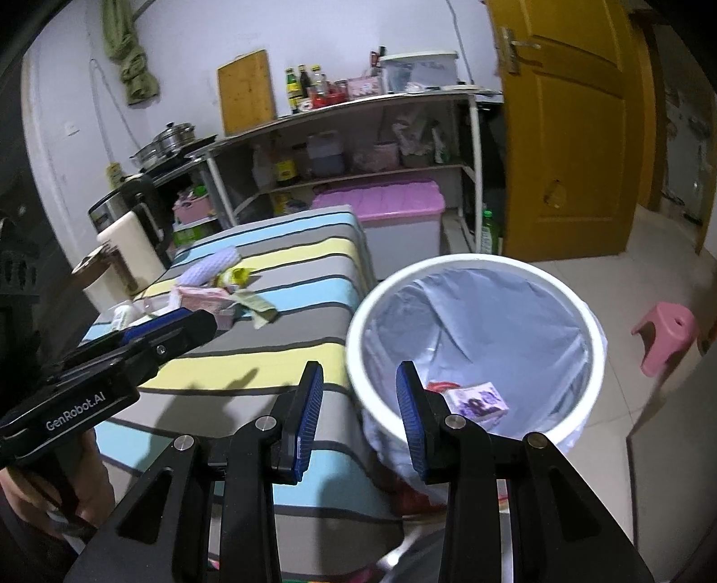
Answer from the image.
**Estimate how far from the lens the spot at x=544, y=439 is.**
6.1 cm

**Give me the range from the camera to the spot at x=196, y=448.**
6.1 cm

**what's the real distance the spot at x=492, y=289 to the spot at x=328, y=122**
107.8 cm

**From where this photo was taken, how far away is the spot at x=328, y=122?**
103.0 cm

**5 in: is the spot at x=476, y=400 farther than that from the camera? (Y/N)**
Y

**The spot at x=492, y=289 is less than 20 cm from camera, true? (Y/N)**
N

